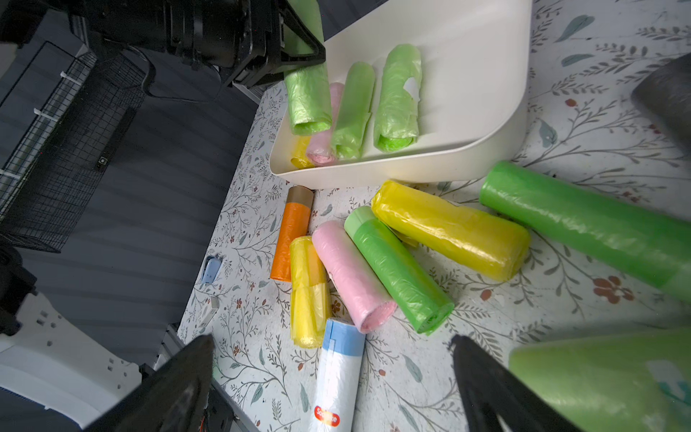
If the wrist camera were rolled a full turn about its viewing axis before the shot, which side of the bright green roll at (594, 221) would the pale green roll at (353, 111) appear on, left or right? left
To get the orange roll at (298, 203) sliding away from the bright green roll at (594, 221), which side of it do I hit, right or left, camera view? right
